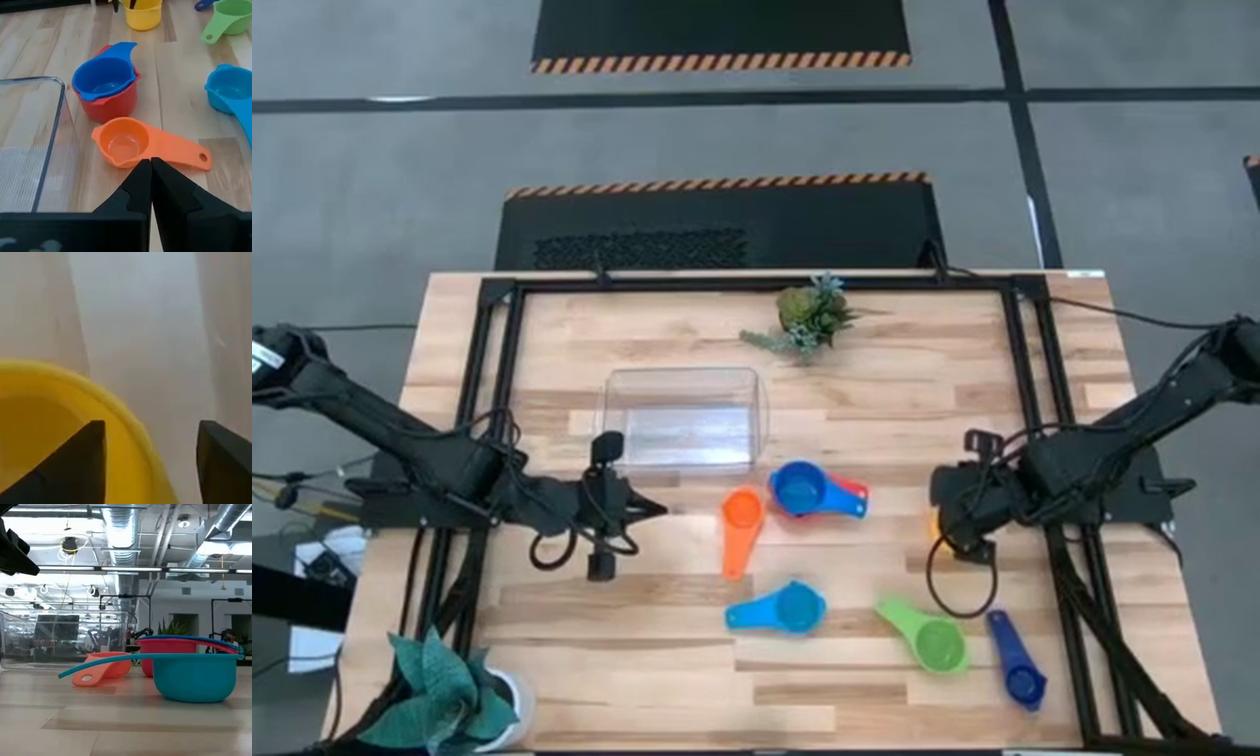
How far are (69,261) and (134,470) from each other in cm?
7.2

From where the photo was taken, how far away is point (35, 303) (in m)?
0.13

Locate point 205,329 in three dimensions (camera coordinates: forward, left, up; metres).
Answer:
(0.142, -0.028, 0.017)

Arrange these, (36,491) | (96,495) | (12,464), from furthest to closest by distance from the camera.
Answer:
1. (12,464)
2. (96,495)
3. (36,491)

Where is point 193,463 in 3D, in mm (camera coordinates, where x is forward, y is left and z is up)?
(144, -24, -30)

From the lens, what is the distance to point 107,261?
5.34 inches

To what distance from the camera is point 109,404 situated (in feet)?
0.42

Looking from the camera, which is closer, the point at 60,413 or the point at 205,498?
the point at 205,498

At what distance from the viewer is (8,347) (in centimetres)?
13.2

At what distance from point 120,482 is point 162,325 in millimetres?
55

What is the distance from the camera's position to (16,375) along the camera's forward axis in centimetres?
12.3

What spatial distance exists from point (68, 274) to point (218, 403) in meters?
0.07

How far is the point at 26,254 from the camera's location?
13.1 cm

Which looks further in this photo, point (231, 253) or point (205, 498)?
point (231, 253)

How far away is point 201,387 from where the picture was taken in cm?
14.3

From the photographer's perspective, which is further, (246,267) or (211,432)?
(246,267)

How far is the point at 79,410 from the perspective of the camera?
12.9 cm

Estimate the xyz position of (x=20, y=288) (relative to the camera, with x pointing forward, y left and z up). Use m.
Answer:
(0.132, 0.035, 0.030)

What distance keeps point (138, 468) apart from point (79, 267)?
7.0 cm

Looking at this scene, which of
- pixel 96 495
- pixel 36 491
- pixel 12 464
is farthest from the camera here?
pixel 12 464

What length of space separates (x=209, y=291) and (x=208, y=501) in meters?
0.08

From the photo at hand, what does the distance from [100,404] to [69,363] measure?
1.9cm

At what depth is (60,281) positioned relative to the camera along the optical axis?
133 millimetres
